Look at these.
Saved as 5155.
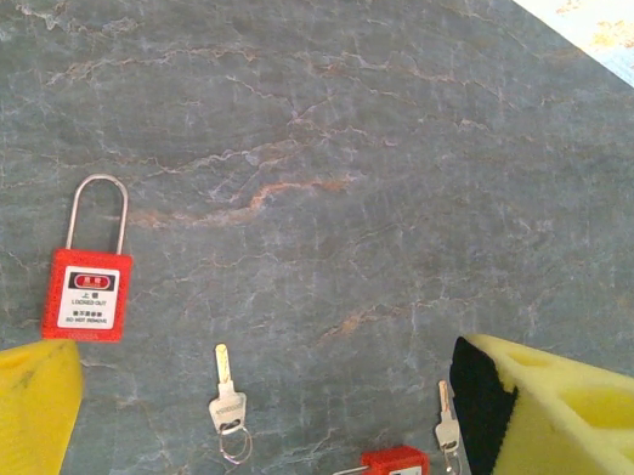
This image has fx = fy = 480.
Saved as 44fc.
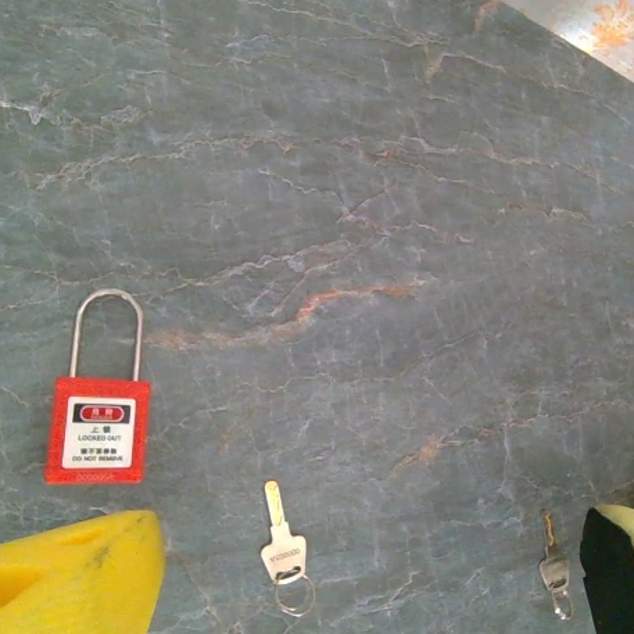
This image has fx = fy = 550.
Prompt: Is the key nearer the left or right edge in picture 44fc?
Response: Right

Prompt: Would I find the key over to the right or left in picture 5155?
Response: Right

